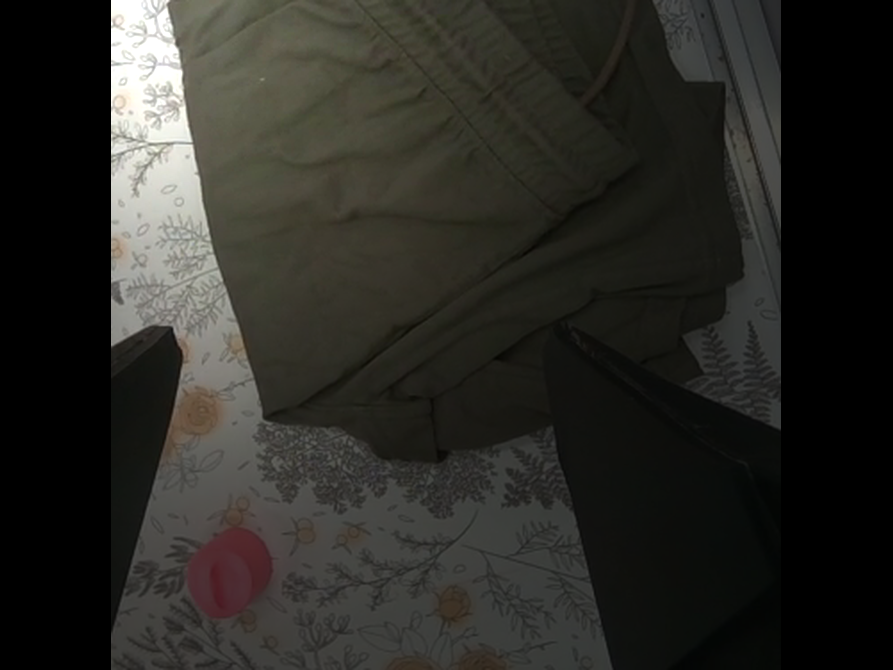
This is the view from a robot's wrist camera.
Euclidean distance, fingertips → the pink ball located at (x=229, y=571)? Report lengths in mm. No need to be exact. 304 mm
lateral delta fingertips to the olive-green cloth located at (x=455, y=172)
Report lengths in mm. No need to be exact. Right: 46 mm
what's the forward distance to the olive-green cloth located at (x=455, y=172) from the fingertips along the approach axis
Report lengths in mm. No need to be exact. 179 mm
